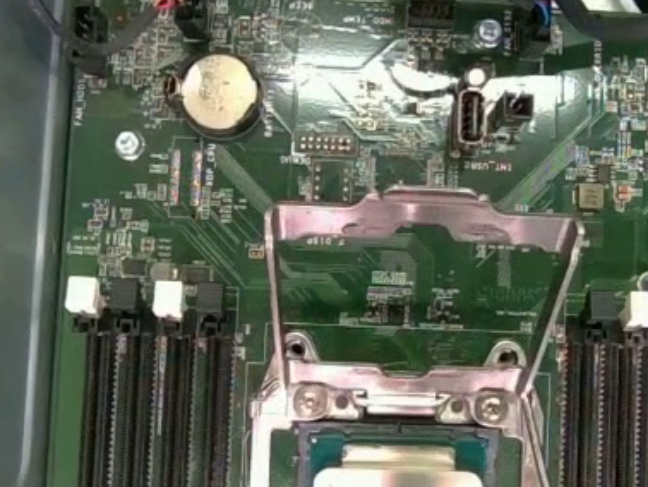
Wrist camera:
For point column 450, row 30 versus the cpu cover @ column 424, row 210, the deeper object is point column 450, row 30.
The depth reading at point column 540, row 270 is 17.8 cm.
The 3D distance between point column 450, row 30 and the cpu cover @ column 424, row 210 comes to 8.1 cm.
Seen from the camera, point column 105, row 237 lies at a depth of 18.4 cm.
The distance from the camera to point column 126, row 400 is 17.6 cm.
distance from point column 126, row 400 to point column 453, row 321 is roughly 8.7 cm
